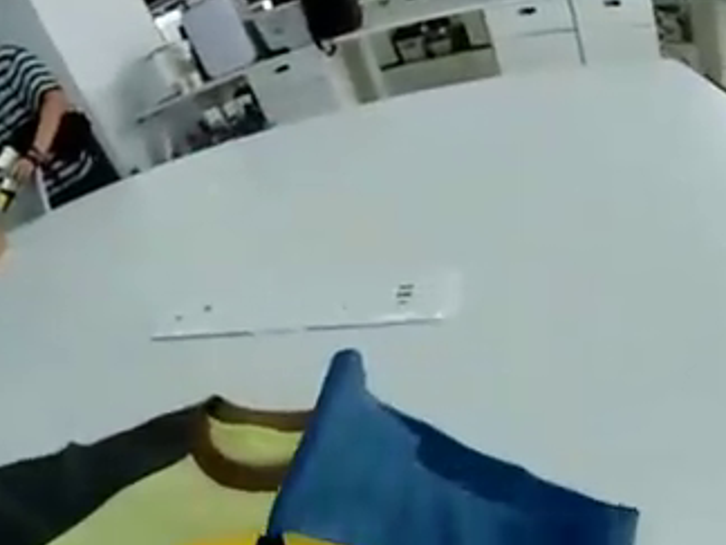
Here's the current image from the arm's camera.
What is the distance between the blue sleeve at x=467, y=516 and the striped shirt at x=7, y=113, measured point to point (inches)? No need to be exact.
About 64 inches
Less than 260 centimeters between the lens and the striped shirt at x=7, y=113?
Yes
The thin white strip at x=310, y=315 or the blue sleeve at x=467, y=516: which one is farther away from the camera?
The thin white strip
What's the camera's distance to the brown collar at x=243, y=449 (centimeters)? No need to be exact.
About 29 centimeters
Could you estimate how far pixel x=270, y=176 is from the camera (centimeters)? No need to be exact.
About 72 centimeters
